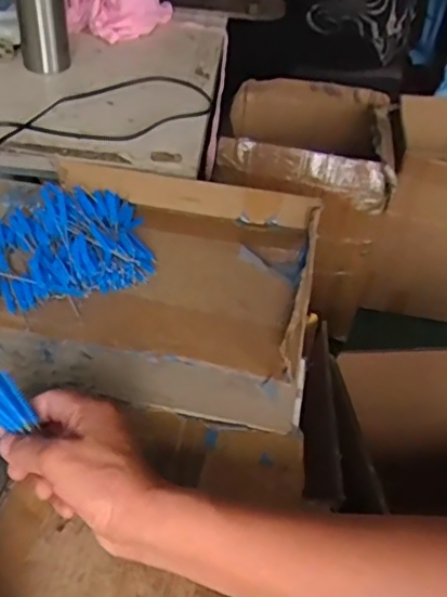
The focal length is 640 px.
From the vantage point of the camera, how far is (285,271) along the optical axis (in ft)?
2.20

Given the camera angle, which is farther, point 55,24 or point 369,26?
point 369,26

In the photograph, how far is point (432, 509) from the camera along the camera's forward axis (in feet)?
4.21

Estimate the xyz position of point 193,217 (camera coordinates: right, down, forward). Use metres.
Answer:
(-0.035, -0.095, 0.740)

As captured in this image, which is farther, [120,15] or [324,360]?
[120,15]

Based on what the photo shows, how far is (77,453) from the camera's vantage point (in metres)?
0.41

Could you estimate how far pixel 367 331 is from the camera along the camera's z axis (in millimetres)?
1675

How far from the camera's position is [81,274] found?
0.62 meters

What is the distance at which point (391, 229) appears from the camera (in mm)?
1553

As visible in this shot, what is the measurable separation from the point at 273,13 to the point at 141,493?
1077 mm

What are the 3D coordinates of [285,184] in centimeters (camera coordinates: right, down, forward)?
(13.3, -24.5, 136.8)

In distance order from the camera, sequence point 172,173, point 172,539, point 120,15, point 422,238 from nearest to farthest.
point 172,539 → point 172,173 → point 120,15 → point 422,238

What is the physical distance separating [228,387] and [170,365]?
5.8 centimetres

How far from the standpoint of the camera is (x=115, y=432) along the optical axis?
42.6 centimetres

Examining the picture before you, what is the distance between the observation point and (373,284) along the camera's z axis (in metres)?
1.75

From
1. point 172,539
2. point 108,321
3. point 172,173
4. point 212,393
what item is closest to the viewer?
point 172,539

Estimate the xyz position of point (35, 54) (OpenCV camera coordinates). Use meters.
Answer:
(-0.281, -0.364, 0.948)

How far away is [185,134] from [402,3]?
118.3cm

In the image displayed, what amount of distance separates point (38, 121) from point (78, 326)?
373mm

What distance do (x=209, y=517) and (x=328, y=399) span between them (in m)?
0.45

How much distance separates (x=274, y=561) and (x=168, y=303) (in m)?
0.31

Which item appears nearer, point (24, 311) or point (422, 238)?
point (24, 311)

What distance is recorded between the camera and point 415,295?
174.0 cm
